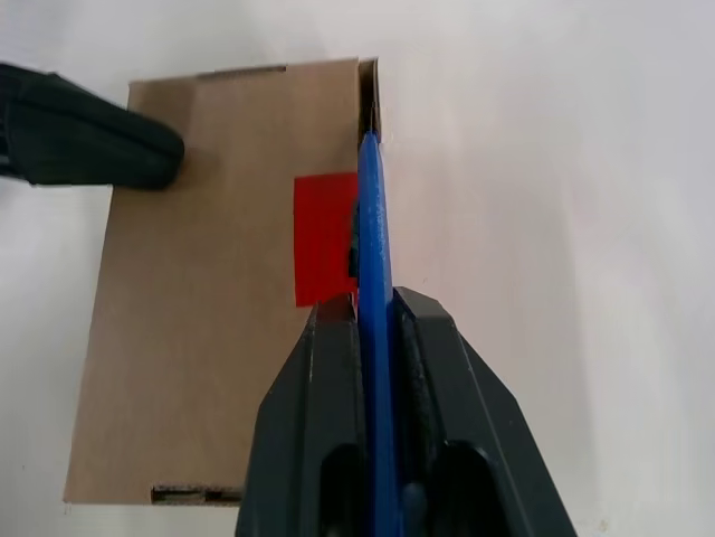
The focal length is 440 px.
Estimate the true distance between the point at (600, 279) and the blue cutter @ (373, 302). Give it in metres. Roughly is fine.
0.16 metres
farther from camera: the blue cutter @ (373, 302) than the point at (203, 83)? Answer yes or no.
no
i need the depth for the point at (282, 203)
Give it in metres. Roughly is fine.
0.15 metres
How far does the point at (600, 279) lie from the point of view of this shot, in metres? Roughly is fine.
0.19 metres
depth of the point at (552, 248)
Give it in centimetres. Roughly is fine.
20 centimetres
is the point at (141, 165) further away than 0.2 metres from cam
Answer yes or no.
no
